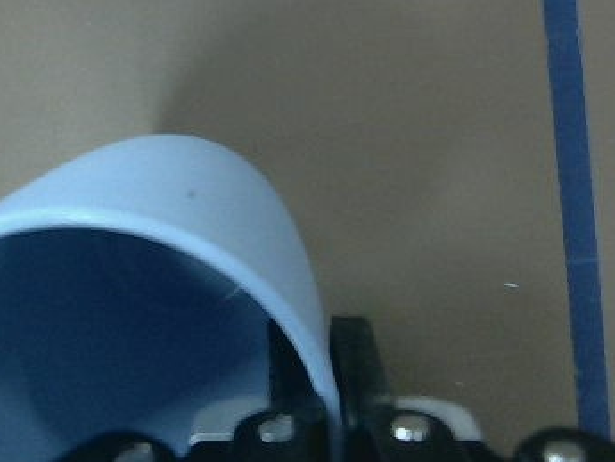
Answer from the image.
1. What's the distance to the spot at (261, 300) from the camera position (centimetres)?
12.9
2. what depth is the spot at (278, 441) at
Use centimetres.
11.3
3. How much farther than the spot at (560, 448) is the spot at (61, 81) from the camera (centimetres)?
14.5
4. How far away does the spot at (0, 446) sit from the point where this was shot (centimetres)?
17.0
